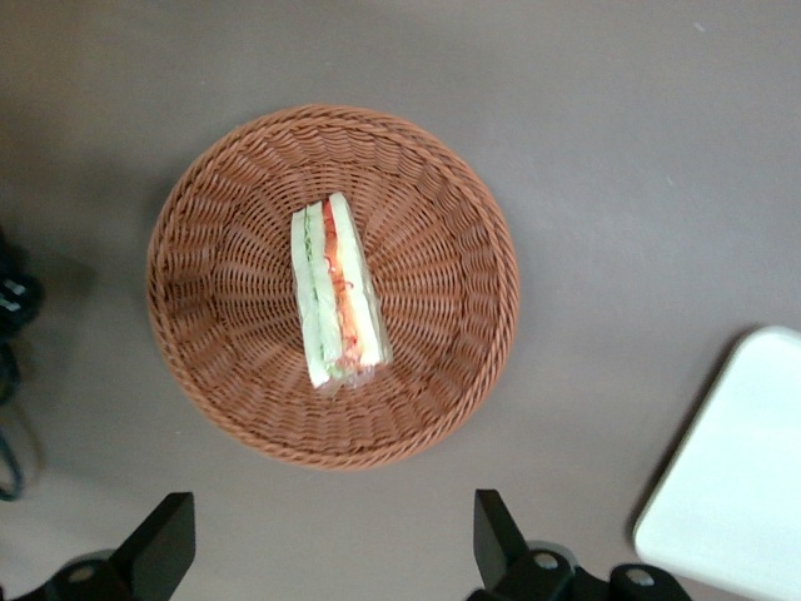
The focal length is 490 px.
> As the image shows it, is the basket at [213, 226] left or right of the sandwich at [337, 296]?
Left
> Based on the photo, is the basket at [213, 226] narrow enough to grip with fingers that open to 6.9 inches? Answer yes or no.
No
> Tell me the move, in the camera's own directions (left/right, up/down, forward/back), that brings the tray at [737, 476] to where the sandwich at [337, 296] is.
15.0 inches to the left; 7.0 inches up; 5.8 inches back
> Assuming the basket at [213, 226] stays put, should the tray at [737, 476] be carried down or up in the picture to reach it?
Up
